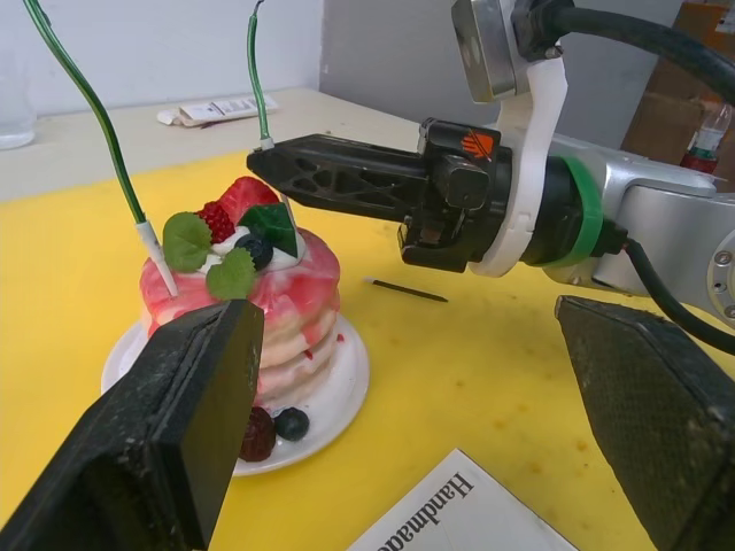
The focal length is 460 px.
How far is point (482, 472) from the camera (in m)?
0.193
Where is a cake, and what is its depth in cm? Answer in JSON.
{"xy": [218, 247], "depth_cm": 17.3}
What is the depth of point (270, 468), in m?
0.172
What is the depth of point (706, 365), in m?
0.066
